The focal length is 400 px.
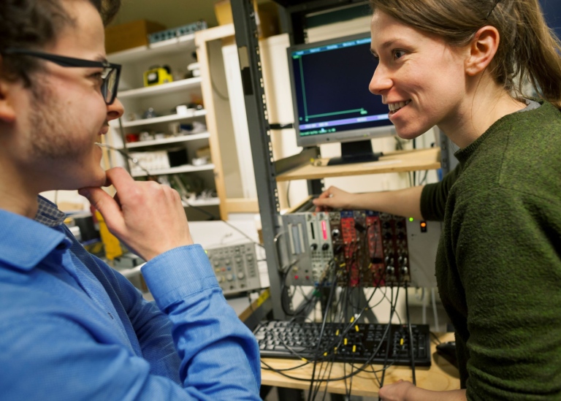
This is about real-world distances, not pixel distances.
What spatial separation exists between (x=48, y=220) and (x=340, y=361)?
88cm

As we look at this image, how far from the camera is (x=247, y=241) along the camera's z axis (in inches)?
62.1

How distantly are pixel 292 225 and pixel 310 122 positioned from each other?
1.67ft

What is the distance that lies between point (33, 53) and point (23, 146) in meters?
0.13

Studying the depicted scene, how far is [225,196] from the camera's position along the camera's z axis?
380cm

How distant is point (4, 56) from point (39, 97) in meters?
0.06

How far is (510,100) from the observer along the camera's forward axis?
0.82m

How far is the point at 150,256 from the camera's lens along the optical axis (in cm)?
69

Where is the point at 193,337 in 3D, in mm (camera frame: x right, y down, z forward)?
(-137, 218, 635)

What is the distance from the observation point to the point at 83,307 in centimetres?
58

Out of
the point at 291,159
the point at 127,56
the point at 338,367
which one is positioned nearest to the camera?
the point at 338,367

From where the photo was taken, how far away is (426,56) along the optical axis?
796mm

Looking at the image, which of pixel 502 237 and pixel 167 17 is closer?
pixel 502 237

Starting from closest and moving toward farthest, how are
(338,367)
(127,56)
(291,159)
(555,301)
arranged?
(555,301) < (338,367) < (291,159) < (127,56)

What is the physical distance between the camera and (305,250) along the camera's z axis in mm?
1449

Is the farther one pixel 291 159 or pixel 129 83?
pixel 129 83

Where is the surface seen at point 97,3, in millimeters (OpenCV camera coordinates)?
(-301, -324, 658)

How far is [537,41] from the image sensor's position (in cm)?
85

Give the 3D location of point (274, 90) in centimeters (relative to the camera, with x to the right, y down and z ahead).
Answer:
(-5, -89, 322)

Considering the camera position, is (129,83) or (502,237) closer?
(502,237)

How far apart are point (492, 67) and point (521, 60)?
0.10 m

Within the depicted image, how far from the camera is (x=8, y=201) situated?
23.8 inches

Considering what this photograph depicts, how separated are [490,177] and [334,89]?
109cm
